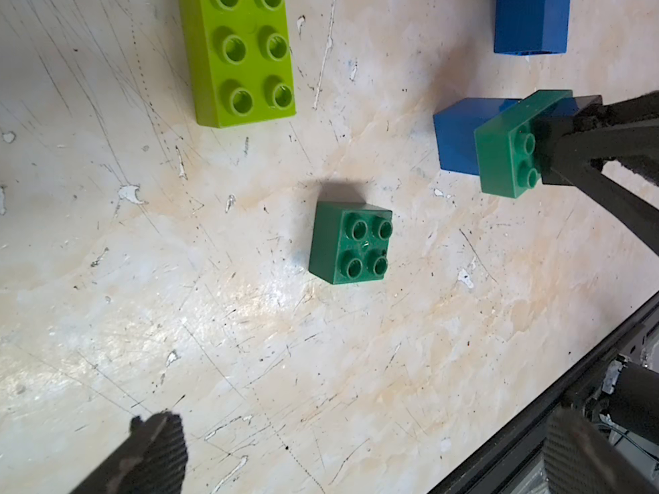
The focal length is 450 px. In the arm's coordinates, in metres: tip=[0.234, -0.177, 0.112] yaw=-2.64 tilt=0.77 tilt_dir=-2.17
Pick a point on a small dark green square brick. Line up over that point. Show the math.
Small dark green square brick: pixel (350, 243)
Going straight down, the gripper lands at: (185, 297)
Gap right in the picture ≈ 0.066 m
Gap up in the picture ≈ 0.012 m
Picture right, in the arm's axes = (cos(yaw), sin(yaw)) = (cos(-2.64), sin(-2.64)) = (-0.877, -0.481)
Picture up, in the arm's axes = (-sin(yaw), cos(yaw)) = (0.481, -0.877)
Move = gap right * picture right + gap up * picture up = 0.066 * (-0.877, -0.481) + 0.012 * (0.481, -0.877) = (-0.052, -0.042) m
Goal = tip + move = (0.234, -0.177) + (-0.052, -0.042) = (0.182, -0.219) m
Distance to move = sqrt((-0.052)^2 + (-0.042)^2) = 0.067 m
Lined up to begin with (within 0.02 m)? 0.067 >= 0.02, so no
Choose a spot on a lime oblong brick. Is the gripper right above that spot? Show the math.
Lime oblong brick: pixel (232, 15)
Going straight down, the gripper lands at: (185, 297)
Gap right in the picture ≈ 0.012 m
Gap up in the picture ≈ 0.095 m
Picture right, in the arm's axes = (cos(yaw), sin(yaw)) = (cos(-2.64), sin(-2.64)) = (-0.877, -0.481)
Picture up, in the arm's axes = (-sin(yaw), cos(yaw)) = (0.481, -0.877)
Move = gap right * picture right + gap up * picture up = 0.012 * (-0.877, -0.481) + 0.095 * (0.481, -0.877) = (0.035, -0.089) m
Goal = tip + move = (0.234, -0.177) + (0.035, -0.089) = (0.269, -0.266) m
Distance to move = sqrt(0.035^2 + (-0.089)^2) = 0.096 m
Lined up (within 0.02 m)? 0.096 >= 0.02, so no
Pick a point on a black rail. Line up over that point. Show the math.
Black rail: pixel (512, 440)
Going straight down, the gripper lands at: (185, 297)
Gap right in the picture ≈ 0.258 m
Gap up in the picture ≈ -0.183 m
Picture right, in the arm's axes = (cos(yaw), sin(yaw)) = (cos(-2.64), sin(-2.64)) = (-0.877, -0.481)
Picture up, in the arm's axes = (-sin(yaw), cos(yaw)) = (0.481, -0.877)
Move = gap right * picture right + gap up * picture up = 0.258 * (-0.877, -0.481) + (-0.183) * (0.481, -0.877) = (-0.314, 0.036) m
Goal = tip + move = (0.234, -0.177) + (-0.314, 0.036) = (-0.080, -0.141) m
Distance to move = sqrt((-0.314)^2 + 0.036^2) = 0.316 m
Lined up to begin with (within 0.02 m)? 0.316 >= 0.02, so no
